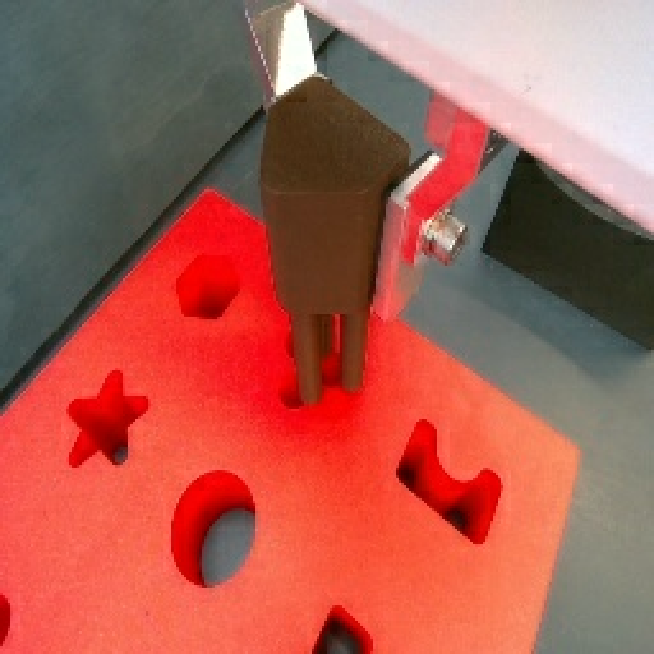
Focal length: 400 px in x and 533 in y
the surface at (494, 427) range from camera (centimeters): 18.4
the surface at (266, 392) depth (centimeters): 19.1
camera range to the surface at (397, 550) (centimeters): 16.2
